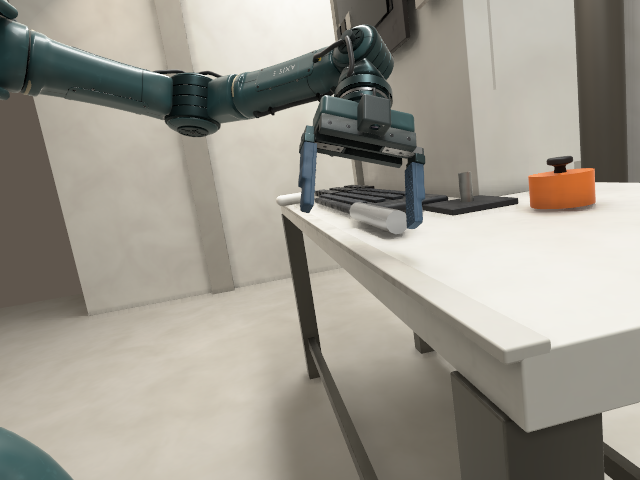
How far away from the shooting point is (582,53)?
2583 mm

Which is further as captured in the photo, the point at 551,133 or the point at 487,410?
the point at 551,133

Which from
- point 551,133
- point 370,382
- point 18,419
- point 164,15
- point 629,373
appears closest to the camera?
point 629,373

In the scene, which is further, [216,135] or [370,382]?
[216,135]

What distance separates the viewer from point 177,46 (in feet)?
10.453

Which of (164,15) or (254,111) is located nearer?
(254,111)

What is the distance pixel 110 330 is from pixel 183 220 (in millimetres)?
996

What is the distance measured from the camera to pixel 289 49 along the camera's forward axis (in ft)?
11.148

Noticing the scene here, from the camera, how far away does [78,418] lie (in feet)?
5.938

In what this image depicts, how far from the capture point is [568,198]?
0.623m

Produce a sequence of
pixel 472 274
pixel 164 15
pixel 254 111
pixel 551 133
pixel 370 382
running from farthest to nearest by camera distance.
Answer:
pixel 164 15
pixel 370 382
pixel 551 133
pixel 254 111
pixel 472 274

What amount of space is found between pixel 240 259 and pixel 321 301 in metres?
0.997

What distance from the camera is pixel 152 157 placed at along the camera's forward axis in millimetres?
3331

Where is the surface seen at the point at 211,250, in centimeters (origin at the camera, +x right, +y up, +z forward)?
(-88.8, -8.6, 344.5)

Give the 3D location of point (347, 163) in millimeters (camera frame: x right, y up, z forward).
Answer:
(236, 656, 3613)

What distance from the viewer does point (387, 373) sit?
5.887ft

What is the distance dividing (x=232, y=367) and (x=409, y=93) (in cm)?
154.0

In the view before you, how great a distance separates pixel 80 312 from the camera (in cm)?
356.8

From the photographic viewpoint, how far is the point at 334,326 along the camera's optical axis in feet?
7.895

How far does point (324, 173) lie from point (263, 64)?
3.271 ft

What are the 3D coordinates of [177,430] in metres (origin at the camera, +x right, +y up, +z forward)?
(-0.544, -0.727, 1.608)

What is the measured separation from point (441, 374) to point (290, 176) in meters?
2.247

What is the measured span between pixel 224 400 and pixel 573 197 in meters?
1.576
